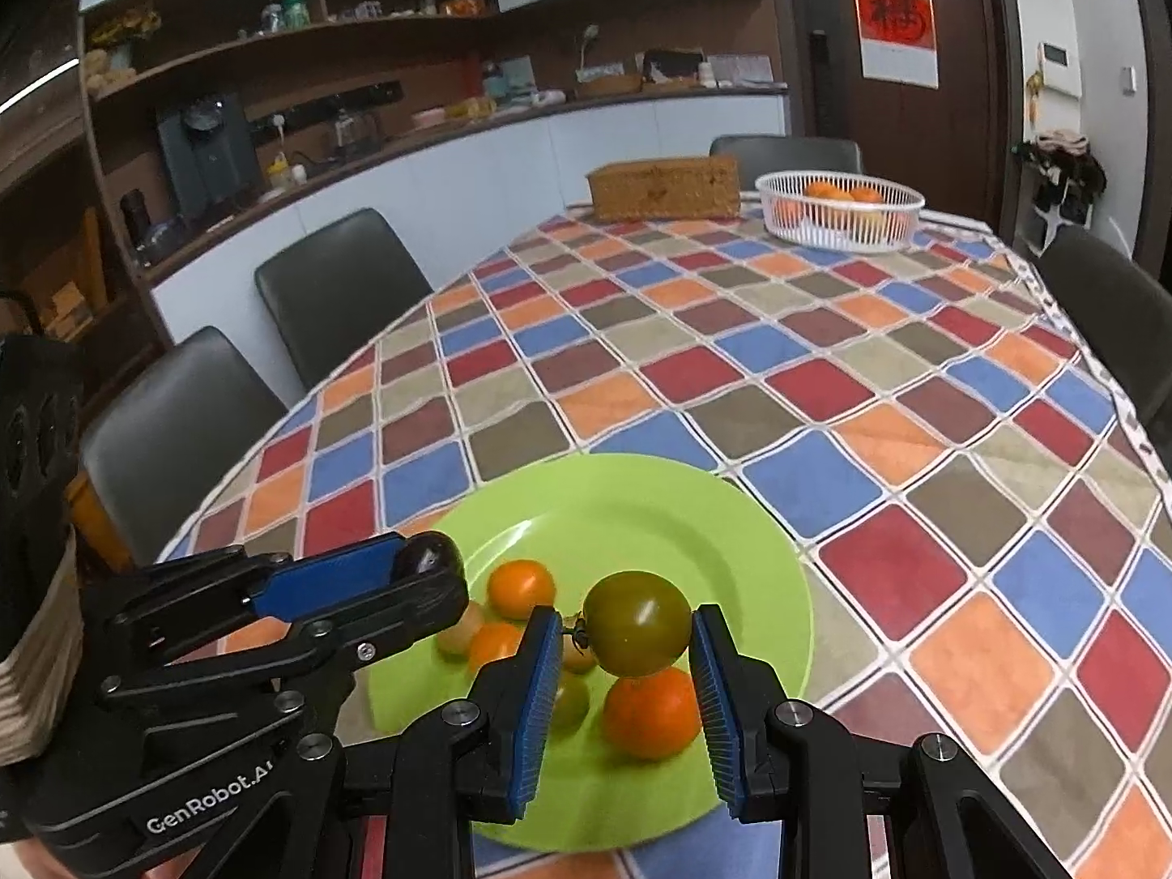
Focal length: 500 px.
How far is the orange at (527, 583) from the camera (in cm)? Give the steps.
Real size ≈ 3.3 cm
Edges: (491, 605), (548, 571)
Size in pixels = √((548 − 491)² + (605 − 571)²) = 66 px
Depth = focal length × real size ÷ size in pixels = 500 × 3.3 ÷ 66 = 25.0 cm
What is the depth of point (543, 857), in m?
0.162
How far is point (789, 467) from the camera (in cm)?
30.6
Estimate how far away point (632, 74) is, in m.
1.469
